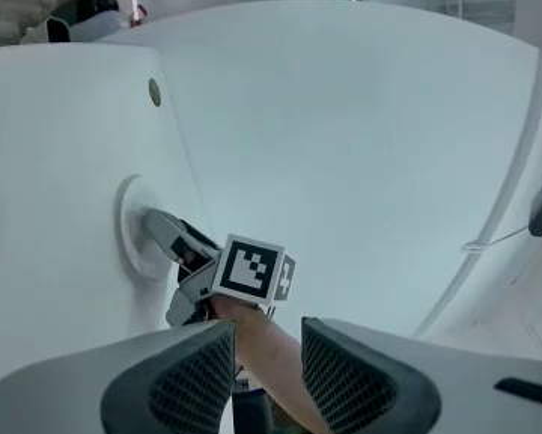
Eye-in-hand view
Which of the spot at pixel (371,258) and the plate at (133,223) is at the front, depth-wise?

The plate at (133,223) is nearer the lens.

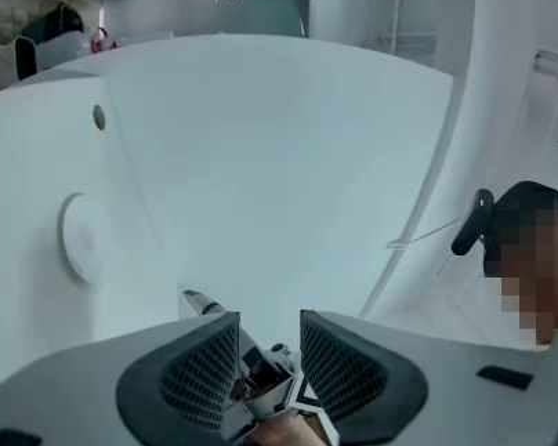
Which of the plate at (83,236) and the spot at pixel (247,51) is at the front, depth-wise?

The plate at (83,236) is nearer the lens.

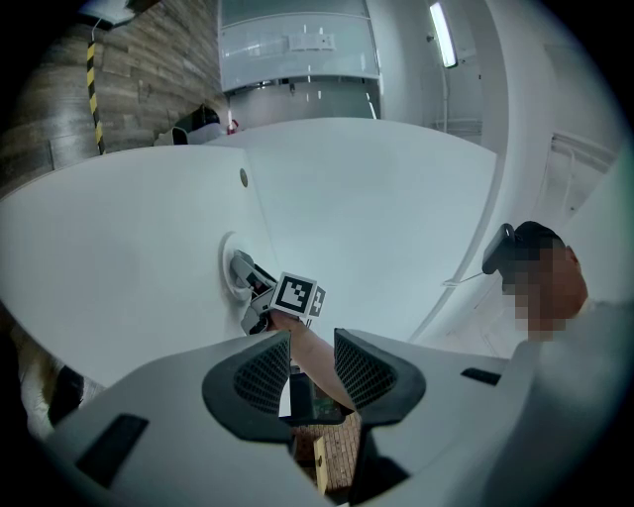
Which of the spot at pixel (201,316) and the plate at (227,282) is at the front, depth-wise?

The spot at pixel (201,316) is nearer the lens.

